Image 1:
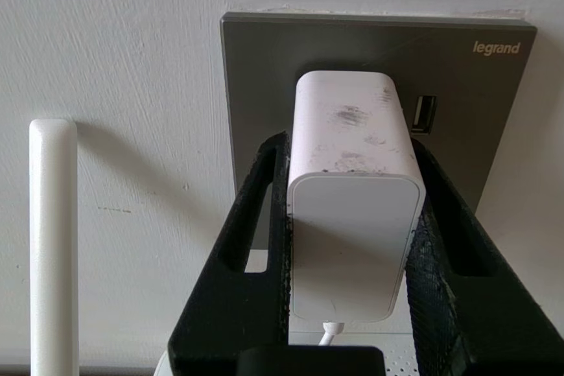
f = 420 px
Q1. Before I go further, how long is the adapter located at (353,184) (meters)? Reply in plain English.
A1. It's about 0.072 metres long.

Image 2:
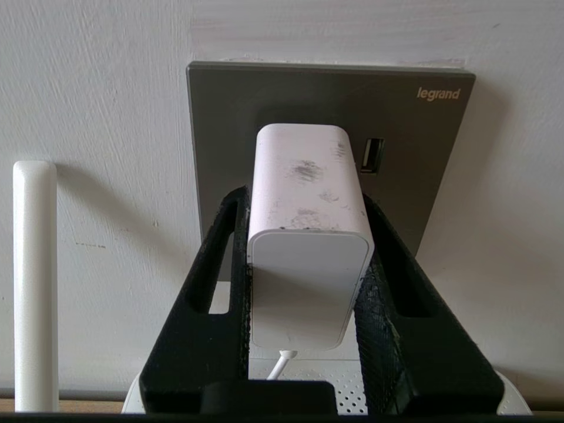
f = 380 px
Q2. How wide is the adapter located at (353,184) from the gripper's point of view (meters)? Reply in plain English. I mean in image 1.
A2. 0.030 metres, roughly.

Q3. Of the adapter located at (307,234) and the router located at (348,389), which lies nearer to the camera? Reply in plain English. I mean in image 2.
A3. I'd say the adapter.

